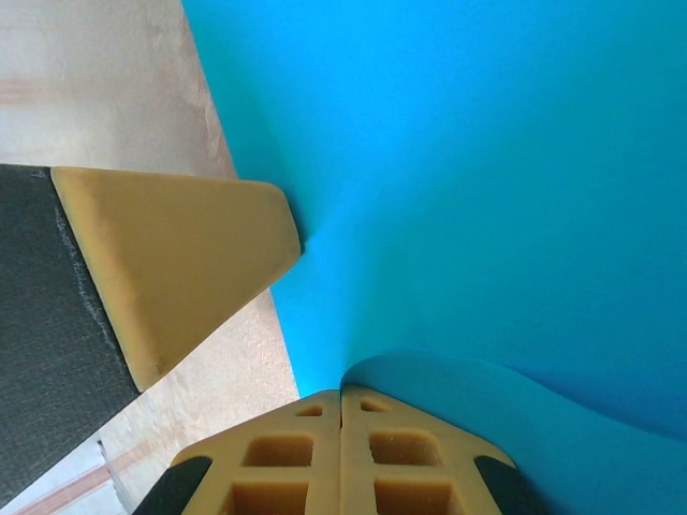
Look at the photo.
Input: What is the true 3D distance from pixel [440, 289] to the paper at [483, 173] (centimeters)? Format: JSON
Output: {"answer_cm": 2.0}
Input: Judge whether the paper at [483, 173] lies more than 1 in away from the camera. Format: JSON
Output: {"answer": true}
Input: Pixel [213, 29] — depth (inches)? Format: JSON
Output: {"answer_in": 3.5}
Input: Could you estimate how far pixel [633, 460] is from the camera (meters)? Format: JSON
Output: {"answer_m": 0.052}
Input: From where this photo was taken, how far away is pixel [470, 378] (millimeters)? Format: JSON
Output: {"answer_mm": 67}
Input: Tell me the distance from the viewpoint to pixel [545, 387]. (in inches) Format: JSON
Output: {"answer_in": 2.3}
